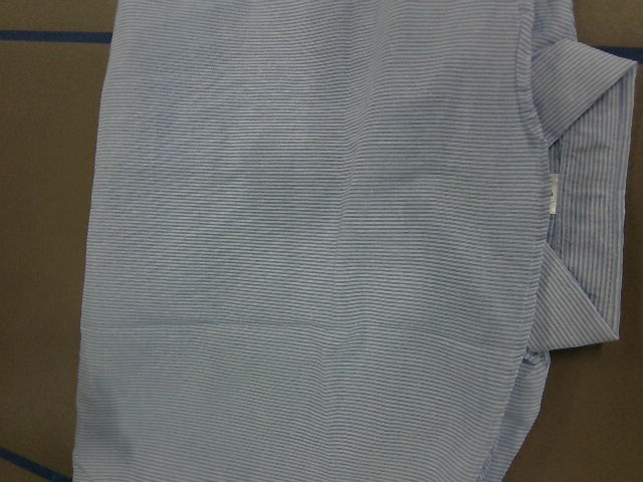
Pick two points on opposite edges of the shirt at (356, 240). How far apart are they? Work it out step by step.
Physical size ≈ 38.4 cm
Edges: (87, 240), (622, 240)
Size in pixels = 622 - 87 = 535 px
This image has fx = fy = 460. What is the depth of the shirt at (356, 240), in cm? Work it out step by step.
Distance = focal length * physical size / size in pixels = 460 * 38.4 / 535 = 33.0 cm
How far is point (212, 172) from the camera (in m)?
0.349
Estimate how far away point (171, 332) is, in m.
0.355
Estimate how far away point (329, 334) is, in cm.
32.2
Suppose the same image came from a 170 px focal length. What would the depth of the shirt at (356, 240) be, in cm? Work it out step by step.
Distance = focal length * physical size / size in pixels = 170 * 38.4 / 535 = 12.2 cm
